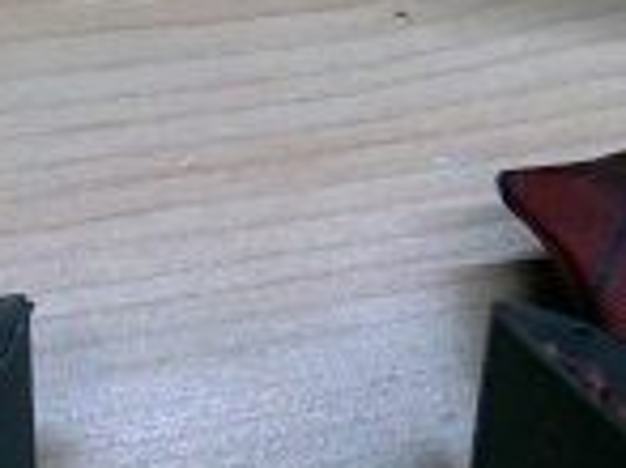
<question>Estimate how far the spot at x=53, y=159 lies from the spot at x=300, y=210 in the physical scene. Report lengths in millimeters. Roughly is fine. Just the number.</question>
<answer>36</answer>
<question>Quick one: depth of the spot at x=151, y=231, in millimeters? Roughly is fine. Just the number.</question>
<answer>126</answer>
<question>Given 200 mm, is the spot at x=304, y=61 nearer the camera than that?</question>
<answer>yes</answer>
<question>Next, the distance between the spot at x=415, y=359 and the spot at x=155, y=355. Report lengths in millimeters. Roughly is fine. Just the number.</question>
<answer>33</answer>
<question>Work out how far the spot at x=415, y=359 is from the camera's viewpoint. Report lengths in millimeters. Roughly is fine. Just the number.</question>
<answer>121</answer>
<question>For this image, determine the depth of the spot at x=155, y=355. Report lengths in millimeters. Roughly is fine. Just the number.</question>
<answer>115</answer>
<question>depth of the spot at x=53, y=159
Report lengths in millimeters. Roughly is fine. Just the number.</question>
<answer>131</answer>
